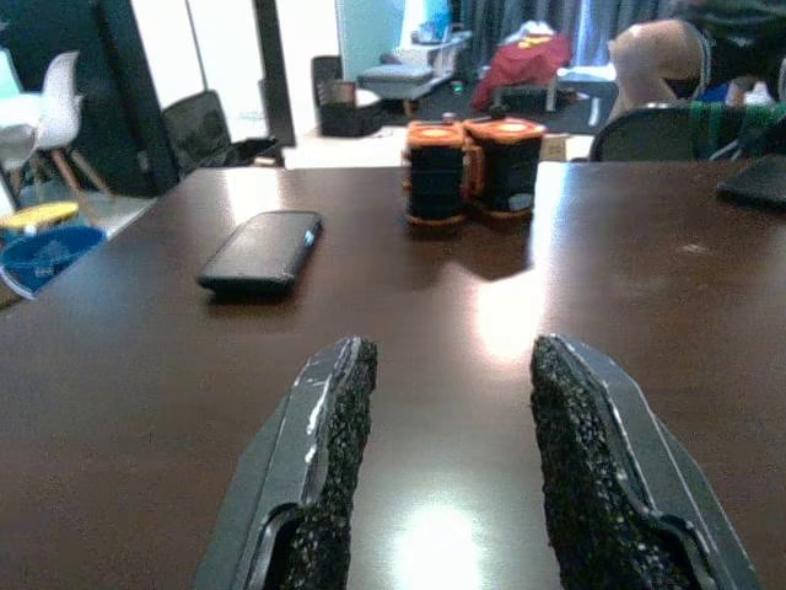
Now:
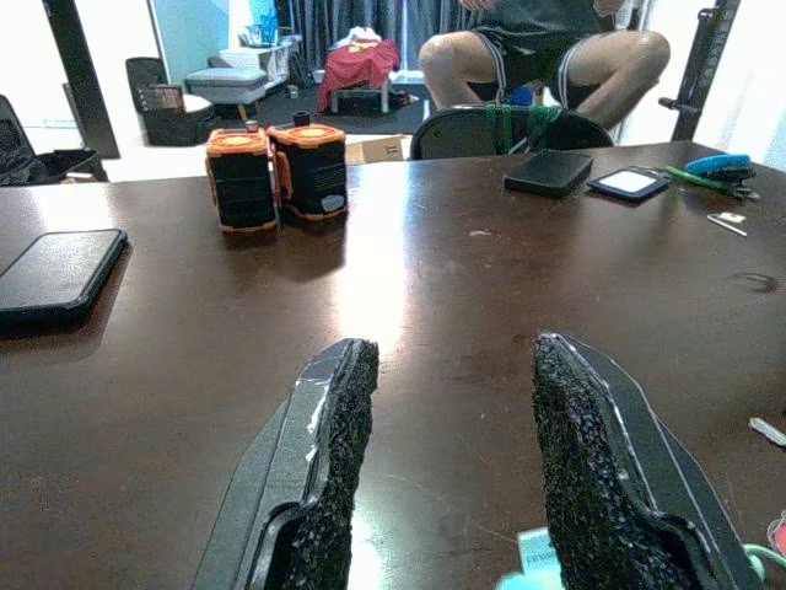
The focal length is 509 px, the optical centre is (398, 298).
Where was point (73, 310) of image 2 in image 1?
[279, 284]
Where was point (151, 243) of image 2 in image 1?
[341, 228]
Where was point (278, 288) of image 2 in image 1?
[463, 284]
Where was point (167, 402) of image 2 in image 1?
hidden
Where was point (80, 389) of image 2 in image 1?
[284, 360]
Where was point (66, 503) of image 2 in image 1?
hidden
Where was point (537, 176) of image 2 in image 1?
[759, 186]
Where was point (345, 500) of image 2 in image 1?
on the gripper
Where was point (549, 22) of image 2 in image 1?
[778, 6]
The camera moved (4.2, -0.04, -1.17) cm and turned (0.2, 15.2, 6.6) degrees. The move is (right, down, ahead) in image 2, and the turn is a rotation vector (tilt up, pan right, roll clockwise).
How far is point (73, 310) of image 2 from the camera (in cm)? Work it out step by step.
In image 1: (279, 284)
Lens distortion: small
Corrected for the turn = (279, 284) rotated by (-0.2, -15.2, -6.6) degrees = (123, 308)
Parallax in x = 123 - 73 = 50 px
Pixels from centre = 123 - 398 = -275 px
Depth = (focal length * move right - pixels from centre * move ahead) / parallax = (509 * 4.2 - (-275) * (-1.17)) / 50 = (2137.8 - 321.75) / 50 = 1816.05 / 50 = 36.3 cm
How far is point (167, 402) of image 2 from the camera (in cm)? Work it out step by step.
In image 1: hidden, so can't triangulate
Estimated depth ≈ 29.5 cm
